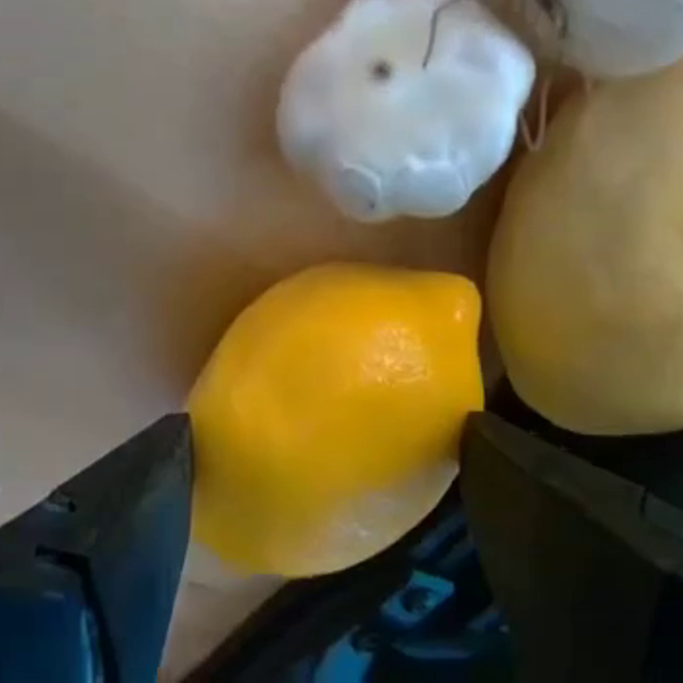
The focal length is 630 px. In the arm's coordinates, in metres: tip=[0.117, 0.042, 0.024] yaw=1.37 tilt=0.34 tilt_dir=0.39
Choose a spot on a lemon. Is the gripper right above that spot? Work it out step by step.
Lemon: at (342, 412)
Going straight down, the gripper lands at: (340, 437)
Offset right in the picture ≈ -0.001 m
Offset up in the picture ≈ 0.008 m
Picture right, in the arm's axes = (cos(yaw), sin(yaw)) = (cos(1.37), sin(1.37)) = (0.199, 0.980)
Picture up, in the arm's axes = (-sin(yaw), cos(yaw)) = (-0.980, 0.199)
Move = offset right * picture right + offset up * picture up = -0.001 * (0.199, 0.980) + 0.008 * (-0.980, 0.199) = (-0.008, 0.001) m
Target = tip + move = (0.117, 0.042) + (-0.008, 0.001) = (0.109, 0.043) m
Length of the move = sqrt((-0.008)^2 + 0.001^2) = 0.008 m
Lined up (within 0.02 m)? 0.008 < 0.02, so yes
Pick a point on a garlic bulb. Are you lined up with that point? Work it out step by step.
Garlic bulb: at (406, 101)
Going straight down, the gripper lands at: (340, 437)
Offset right in the picture ≈ 0.010 m
Offset up in the picture ≈ 0.053 m
Picture right, in the arm's axes = (cos(yaw), sin(yaw)) = (cos(1.37), sin(1.37)) = (0.199, 0.980)
Picture up, in the arm's axes = (-sin(yaw), cos(yaw)) = (-0.980, 0.199)
Move = offset right * picture right + offset up * picture up = 0.010 * (0.199, 0.980) + 0.053 * (-0.980, 0.199) = (-0.050, 0.020) m
Target = tip + move = (0.117, 0.042) + (-0.050, 0.020) = (0.067, 0.062) m
Length of the move = sqrt((-0.050)^2 + 0.020^2) = 0.054 m
Lined up (within 0.02 m)? 0.054 >= 0.02, so no
